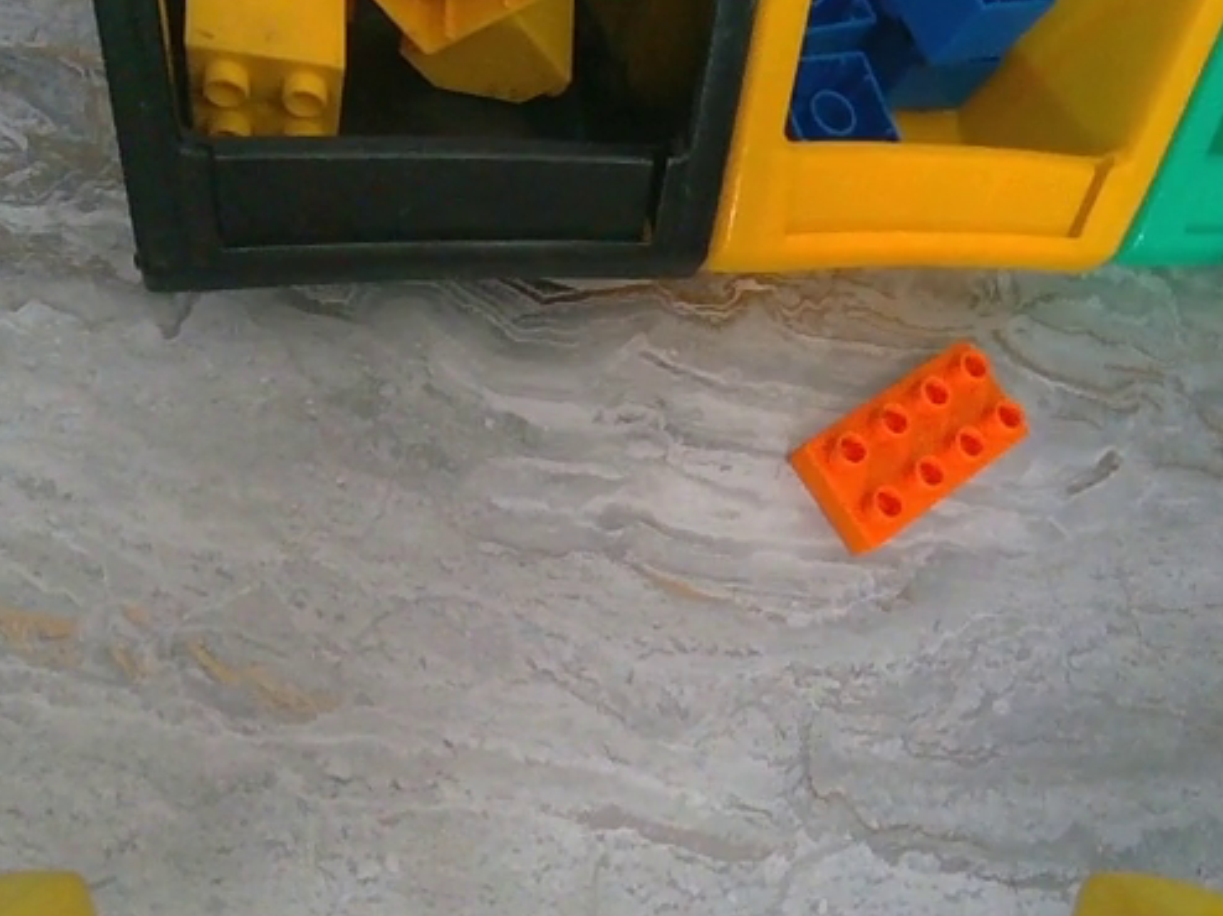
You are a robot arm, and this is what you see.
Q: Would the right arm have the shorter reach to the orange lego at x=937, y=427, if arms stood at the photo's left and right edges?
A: yes
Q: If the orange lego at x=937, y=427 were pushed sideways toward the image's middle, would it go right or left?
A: left
